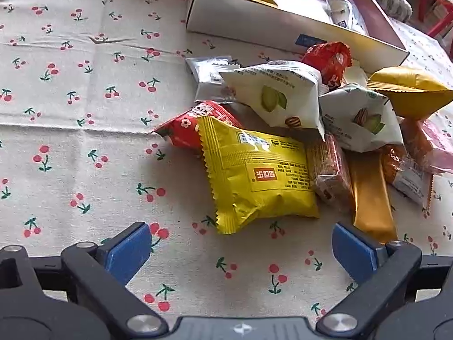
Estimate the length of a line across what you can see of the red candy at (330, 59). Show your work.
Real size ~ 3.4 cm
Edges: (315, 44), (344, 74)
Size in pixels = sqrt((344 - 315)**2 + (74 - 44)**2) = 42 px
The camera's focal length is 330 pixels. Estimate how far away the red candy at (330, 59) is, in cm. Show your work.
Distance from the camera = focal length * real size / size in pixels = 330 * 3.4 / 42 = 26.7 cm
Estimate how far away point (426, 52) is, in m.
0.496
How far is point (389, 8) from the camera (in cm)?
52.8
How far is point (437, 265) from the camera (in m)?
0.080
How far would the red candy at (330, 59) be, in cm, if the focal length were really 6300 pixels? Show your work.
Distance from the camera = focal length * real size / size in pixels = 6300 * 3.4 / 42 = 510.0 cm
